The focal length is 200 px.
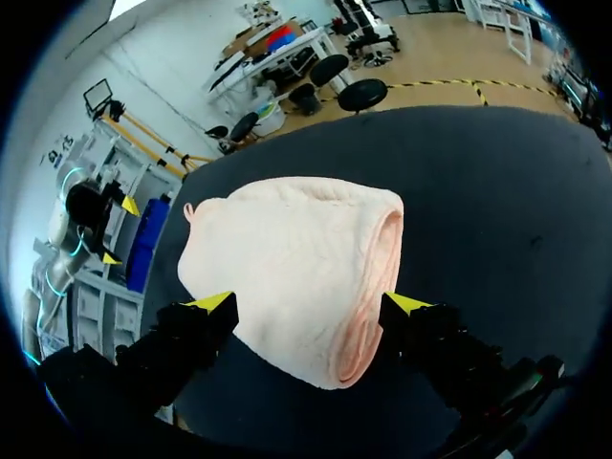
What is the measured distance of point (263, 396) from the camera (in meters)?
0.178

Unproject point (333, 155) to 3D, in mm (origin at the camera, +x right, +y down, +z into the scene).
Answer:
(32, -104, 276)

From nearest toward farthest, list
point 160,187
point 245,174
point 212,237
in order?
1. point 212,237
2. point 245,174
3. point 160,187

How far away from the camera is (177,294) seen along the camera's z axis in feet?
1.243

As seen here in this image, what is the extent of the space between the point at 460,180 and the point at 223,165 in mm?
525

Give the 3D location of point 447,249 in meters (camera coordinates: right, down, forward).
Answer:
(0.119, 0.019, 0.147)

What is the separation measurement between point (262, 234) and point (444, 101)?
1.505 metres

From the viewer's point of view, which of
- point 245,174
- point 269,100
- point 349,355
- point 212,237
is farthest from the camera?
point 269,100

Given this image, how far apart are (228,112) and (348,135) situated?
2394 mm

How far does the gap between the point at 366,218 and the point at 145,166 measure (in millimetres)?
2042

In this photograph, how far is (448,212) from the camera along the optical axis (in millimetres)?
158

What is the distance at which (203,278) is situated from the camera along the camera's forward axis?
0.899 feet

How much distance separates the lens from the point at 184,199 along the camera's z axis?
0.592 m

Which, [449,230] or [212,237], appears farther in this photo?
[212,237]

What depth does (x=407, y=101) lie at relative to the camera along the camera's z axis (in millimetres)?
1136

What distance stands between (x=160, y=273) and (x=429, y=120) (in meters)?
0.769

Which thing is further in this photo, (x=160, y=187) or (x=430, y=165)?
(x=160, y=187)

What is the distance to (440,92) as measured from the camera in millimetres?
1003

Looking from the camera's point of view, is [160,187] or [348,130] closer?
[348,130]

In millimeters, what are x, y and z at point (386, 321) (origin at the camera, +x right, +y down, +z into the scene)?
(39, 48, 90)

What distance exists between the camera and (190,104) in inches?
64.24

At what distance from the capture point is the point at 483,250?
0.126 m

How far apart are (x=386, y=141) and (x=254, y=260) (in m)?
0.224
